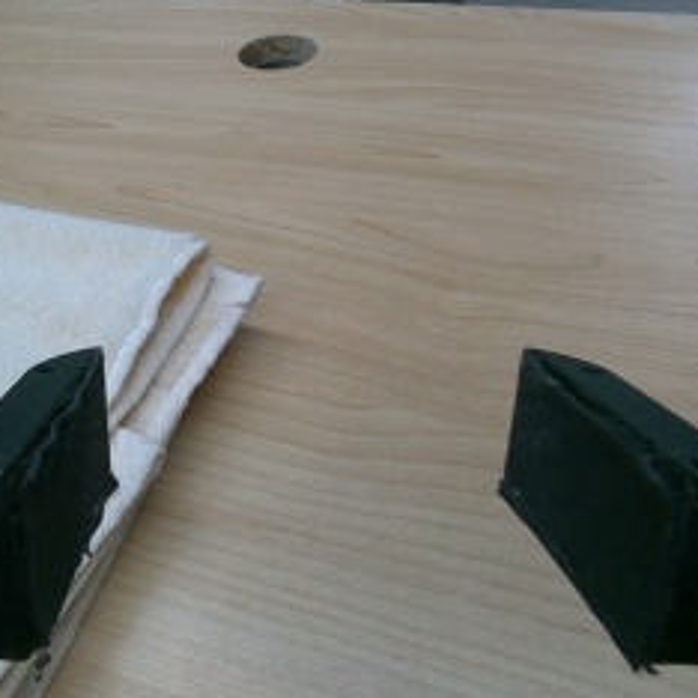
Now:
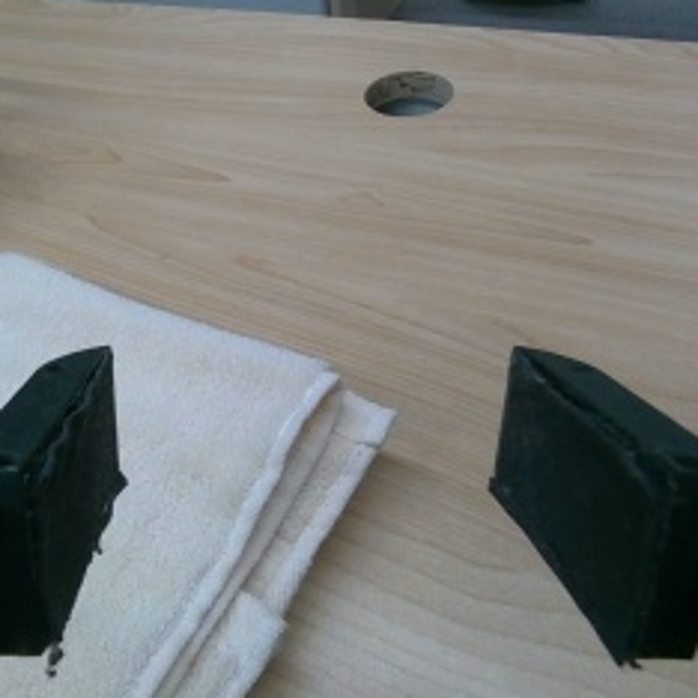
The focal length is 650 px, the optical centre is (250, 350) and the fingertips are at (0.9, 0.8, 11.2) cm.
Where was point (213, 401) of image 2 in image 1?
[90, 275]
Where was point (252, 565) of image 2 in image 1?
[129, 407]
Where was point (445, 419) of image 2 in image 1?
[313, 298]
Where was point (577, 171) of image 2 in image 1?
[426, 105]
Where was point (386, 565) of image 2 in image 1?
[259, 415]
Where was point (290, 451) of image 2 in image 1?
[163, 305]
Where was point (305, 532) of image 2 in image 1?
[180, 380]
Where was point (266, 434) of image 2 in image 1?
[140, 293]
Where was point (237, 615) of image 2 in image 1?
[117, 450]
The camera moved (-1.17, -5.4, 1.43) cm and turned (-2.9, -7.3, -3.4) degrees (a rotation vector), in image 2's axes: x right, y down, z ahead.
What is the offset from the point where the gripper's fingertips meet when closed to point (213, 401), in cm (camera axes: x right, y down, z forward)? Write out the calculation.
In image 1: (90, 275)
Lens distortion: small
With the camera's turn undone = (90, 275) rotated by (2.9, 7.3, 3.4) degrees = (180, 237)
Disparity in y = 237 - 401 = -164 px
Pixels from centre = 237 - 350 = -113 px
Depth = (focal length * move down - pixels from centre * move ahead) / disparity = (650 * (-5.4) - (-113) * 1.43) / (-164) = (-3510 - (-161.59)) / (-164) = -3348.41 / (-164) = 20.4 cm
Right of the camera = (x - centre x) * depth / focal length = (213 - 250) * 20.4 / 650 = -1.2 cm
Down from the camera = (y - centre y) * depth / focal length = (401 - 350) * 20.4 / 650 = 1.6 cm
From the fingertips = (right, down, depth) - fingertips = (-1.2, 1.6, 20.4) - (0.9, 0.8, 11.2) = (-2.1, 0.8, 9.2) cm
If I closed now, would that point be between the fingertips? no
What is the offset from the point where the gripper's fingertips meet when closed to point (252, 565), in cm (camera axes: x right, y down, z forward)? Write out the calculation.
In image 1: (129, 407)
Lens distortion: small
With the camera's turn undone = (129, 407) rotated by (2.9, 7.3, 3.4) degrees = (211, 369)
Disparity in y = 369 - 565 = -196 px
Pixels from centre = 369 - 350 = 19 px
Depth = (focal length * move down - pixels from centre * move ahead) / disparity = (650 * (-5.4) - 19 * 1.43) / (-196) = (-3510 - 27.17) / (-196) = -3537.17 / (-196) = 18.0 cm
Right of the camera = (x - centre x) * depth / focal length = (252 - 250) * 18.0 / 650 = 0.1 cm
Down from the camera = (y - centre y) * depth / focal length = (565 - 350) * 18.0 / 650 = 6.0 cm
From the fingertips = (right, down, depth) - fingertips = (0.1, 6.0, 18.0) - (0.9, 0.8, 11.2) = (-0.8, 5.2, 6.8) cm
If I closed now, would that point be between the fingertips? no
